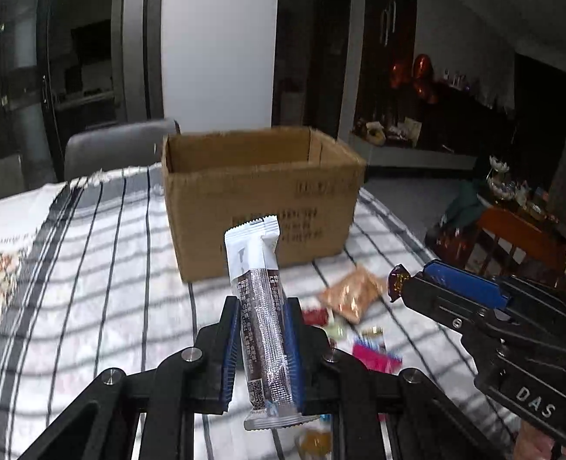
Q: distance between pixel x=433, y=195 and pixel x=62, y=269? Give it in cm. It's about 277.7cm.
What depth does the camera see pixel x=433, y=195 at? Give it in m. Close to 2.339m.
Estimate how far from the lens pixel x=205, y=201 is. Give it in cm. Looks like 25.8cm.
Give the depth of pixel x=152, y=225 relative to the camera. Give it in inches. Estimated at 16.3in.
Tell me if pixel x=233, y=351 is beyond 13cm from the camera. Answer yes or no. no
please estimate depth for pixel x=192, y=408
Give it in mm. The depth is 61mm.
